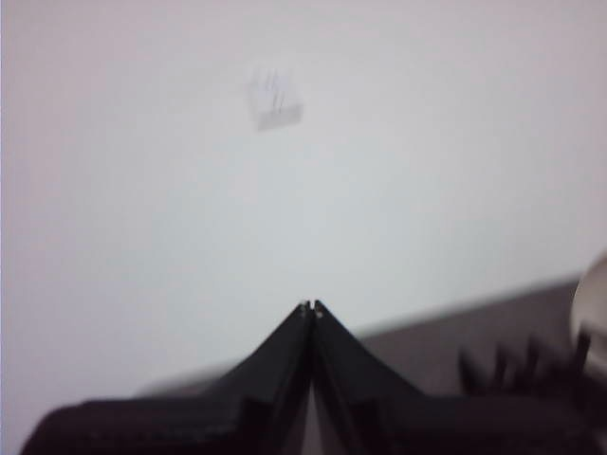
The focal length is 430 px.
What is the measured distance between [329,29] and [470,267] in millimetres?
542

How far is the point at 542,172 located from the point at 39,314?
3.279 feet

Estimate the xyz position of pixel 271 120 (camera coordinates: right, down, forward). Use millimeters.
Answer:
(-72, -199, 799)

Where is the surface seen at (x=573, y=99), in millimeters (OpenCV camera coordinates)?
(511, -252, 842)

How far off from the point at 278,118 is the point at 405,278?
0.401 m

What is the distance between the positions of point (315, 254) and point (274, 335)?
0.736m

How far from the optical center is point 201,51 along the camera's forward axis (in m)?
0.776

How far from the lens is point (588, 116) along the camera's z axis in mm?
843

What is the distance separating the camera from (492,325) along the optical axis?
0.784 m

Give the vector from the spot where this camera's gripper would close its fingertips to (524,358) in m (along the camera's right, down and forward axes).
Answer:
(0.328, 0.173, 0.529)

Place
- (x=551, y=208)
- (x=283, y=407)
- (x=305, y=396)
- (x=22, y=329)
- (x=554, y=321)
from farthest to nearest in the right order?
(x=551, y=208), (x=22, y=329), (x=554, y=321), (x=305, y=396), (x=283, y=407)

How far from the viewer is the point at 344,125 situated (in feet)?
2.668

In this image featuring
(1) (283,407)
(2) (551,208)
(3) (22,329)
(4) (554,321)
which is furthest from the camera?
(2) (551,208)

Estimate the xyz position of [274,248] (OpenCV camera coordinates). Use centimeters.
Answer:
(-7.0, 4.0, 83.1)

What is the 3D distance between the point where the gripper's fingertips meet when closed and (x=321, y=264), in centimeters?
71.5

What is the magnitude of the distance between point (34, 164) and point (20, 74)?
156 mm

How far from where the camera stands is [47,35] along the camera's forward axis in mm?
748

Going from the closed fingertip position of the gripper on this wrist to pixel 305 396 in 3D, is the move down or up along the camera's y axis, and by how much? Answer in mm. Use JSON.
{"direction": "down", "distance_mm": 21}

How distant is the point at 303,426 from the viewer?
4.71 inches

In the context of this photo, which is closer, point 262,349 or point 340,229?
point 262,349

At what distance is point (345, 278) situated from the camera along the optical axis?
0.855 meters

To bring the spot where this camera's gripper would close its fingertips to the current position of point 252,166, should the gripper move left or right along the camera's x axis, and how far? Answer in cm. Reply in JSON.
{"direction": "left", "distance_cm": 10.8}

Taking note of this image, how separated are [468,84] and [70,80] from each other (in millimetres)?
724

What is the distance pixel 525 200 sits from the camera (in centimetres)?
86.7

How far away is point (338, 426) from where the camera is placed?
0.282ft

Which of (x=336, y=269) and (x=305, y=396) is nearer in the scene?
(x=305, y=396)

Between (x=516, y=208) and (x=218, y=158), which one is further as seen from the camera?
(x=516, y=208)
